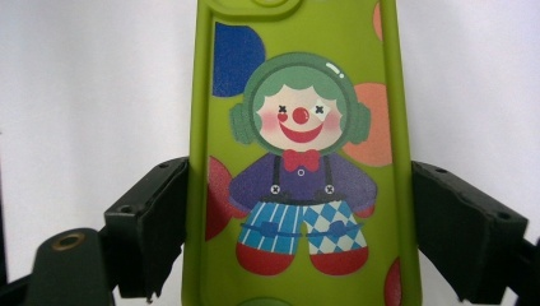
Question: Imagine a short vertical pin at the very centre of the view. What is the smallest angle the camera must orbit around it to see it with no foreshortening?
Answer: 76°

